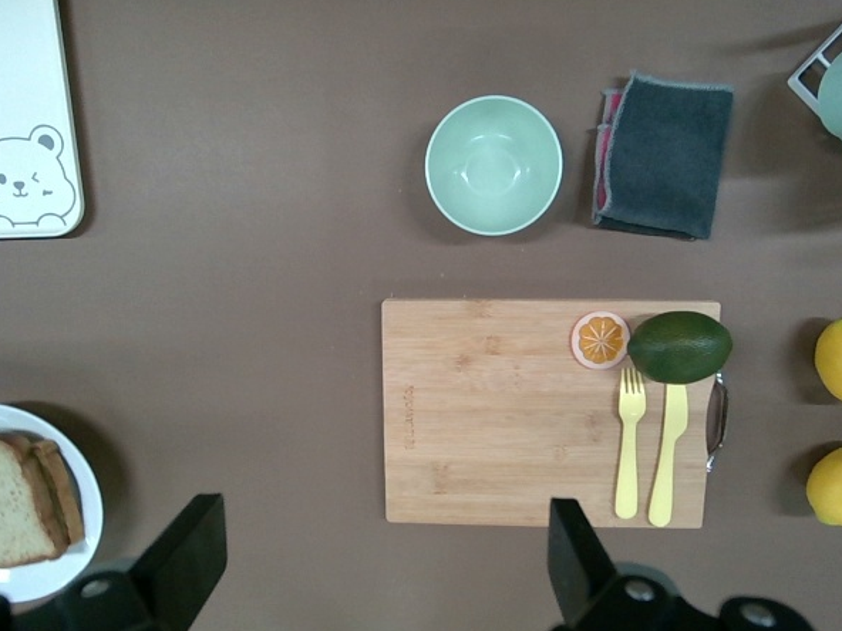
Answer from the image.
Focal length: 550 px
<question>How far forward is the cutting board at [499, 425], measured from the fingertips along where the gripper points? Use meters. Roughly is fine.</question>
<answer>around 0.39 meters</answer>
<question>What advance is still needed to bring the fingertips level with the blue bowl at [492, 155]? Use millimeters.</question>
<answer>around 383 millimeters</answer>
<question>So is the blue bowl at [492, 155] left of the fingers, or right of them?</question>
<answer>right</answer>
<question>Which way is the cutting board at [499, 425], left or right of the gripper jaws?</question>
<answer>right</answer>
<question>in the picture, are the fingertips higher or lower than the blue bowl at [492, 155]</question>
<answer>lower</answer>
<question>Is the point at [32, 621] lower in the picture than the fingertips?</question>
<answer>yes</answer>
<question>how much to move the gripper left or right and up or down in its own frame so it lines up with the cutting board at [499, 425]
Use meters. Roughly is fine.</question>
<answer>right 0.09 meters; down 0.10 meters</answer>
